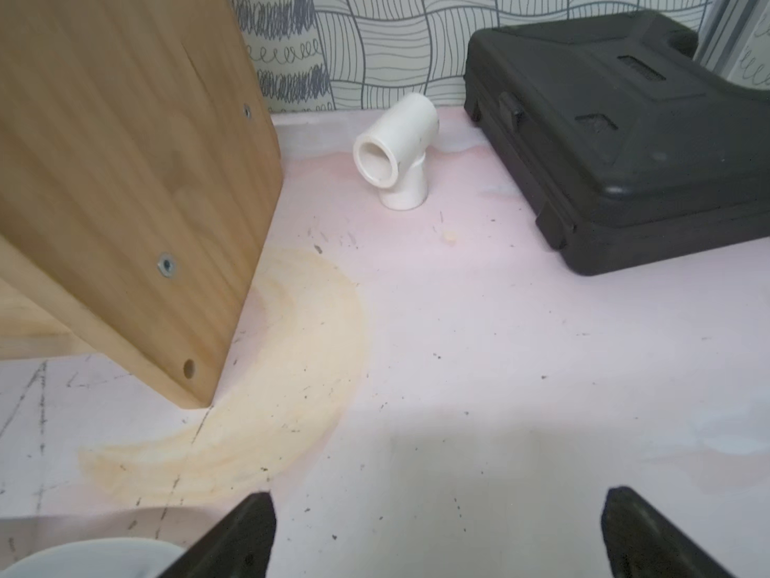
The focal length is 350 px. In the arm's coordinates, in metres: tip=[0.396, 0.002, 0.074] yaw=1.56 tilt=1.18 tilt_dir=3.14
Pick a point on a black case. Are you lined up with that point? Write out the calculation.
Black case: at (661, 162)
Where the gripper would land if it went straight down: (437, 549)
Error right in the image ≈ 0.115 m
Error up in the image ≈ 0.149 m
Image right, in the arm's axes = (cos(yaw), sin(yaw)) = (cos(1.56), sin(1.56)) = (0.011, 1.000)
Image up, in the arm's axes = (-sin(yaw), cos(yaw)) = (-1.000, 0.011)
Move = error right × image right + error up × image up = 0.115 × (0.011, 1.000) + 0.149 × (-1.000, 0.011) = (-0.148, 0.117) m
Goal = tip + move = (0.396, 0.002) + (-0.148, 0.117) = (0.248, 0.119) m
Distance to move = √((-0.148)² + 0.117²) = 0.189 m
Lined up (within 0.02 m)? 0.189 ≥ 0.02, so no
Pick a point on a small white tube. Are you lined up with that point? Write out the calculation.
Small white tube: at (389, 149)
Where the gripper would land if it went straight down: (437, 549)
Error right in the image ≈ -0.030 m
Error up in the image ≈ 0.184 m
Image right, in the arm's axes = (cos(yaw), sin(yaw)) = (cos(1.56), sin(1.56)) = (0.011, 1.000)
Image up, in the arm's axes = (-sin(yaw), cos(yaw)) = (-1.000, 0.011)
Move = error right × image right + error up × image up = -0.030 × (0.011, 1.000) + 0.184 × (-1.000, 0.011) = (-0.184, -0.028) m
Goal = tip + move = (0.396, 0.002) + (-0.184, -0.028) = (0.212, -0.026) m
Distance to move = √((-0.184)² + (-0.028)²) = 0.186 m
Lined up (within 0.02 m)? 0.186 ≥ 0.02, so no
